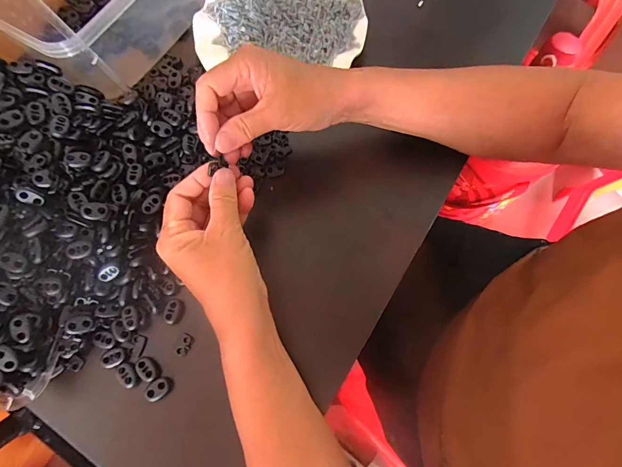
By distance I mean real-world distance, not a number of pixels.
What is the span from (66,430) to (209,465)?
123mm

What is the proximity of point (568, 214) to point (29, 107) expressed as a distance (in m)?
1.201

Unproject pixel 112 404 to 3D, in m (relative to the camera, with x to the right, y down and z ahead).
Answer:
(-0.168, 0.145, 0.319)

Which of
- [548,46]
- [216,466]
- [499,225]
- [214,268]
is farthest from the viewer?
[499,225]

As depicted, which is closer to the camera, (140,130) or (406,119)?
(406,119)

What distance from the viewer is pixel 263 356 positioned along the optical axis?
0.259 m

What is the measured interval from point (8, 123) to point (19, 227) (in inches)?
3.43

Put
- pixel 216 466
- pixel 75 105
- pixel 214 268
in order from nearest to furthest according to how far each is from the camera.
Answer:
pixel 214 268, pixel 216 466, pixel 75 105

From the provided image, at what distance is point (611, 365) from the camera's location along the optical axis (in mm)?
206

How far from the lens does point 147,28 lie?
437 millimetres

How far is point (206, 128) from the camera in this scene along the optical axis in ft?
0.941

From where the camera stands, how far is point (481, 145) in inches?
13.62

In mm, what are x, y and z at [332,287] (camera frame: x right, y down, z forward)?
(22, 56, 389)

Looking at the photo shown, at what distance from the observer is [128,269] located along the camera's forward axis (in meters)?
0.330

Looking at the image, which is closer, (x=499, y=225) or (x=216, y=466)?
(x=216, y=466)

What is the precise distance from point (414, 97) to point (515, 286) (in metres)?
0.213

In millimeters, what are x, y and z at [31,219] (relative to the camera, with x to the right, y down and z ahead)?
(-230, -11, 309)

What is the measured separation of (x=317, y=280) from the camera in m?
0.392

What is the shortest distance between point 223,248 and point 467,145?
0.241 m

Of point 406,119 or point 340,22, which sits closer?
point 406,119

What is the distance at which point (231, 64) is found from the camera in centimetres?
27.8

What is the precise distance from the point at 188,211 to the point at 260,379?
13.6cm

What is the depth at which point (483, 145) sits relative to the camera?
0.345 m
